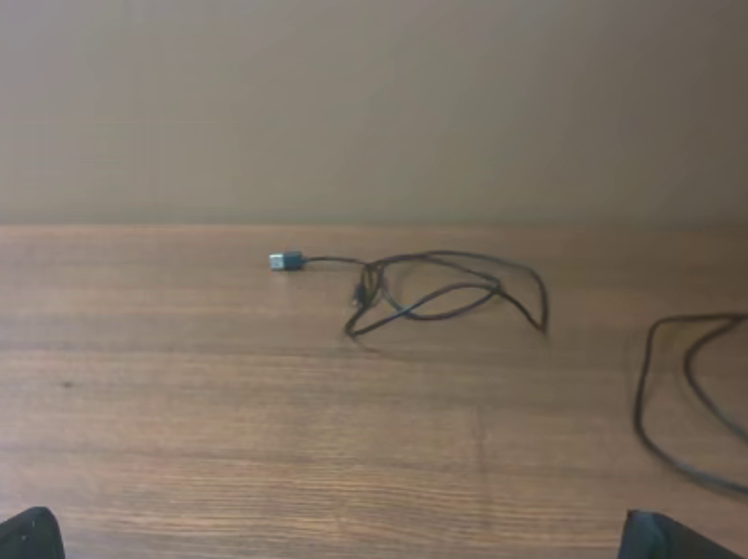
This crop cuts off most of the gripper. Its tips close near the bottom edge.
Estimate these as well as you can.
Q: Should you shift left or right to be lined up with the small plug near (288, 261)?
A: Left, no doubt.
Q: How far must the end effector move forward until its tips are level with the small plug near (288, 261)?
A: That'd be 42 cm.
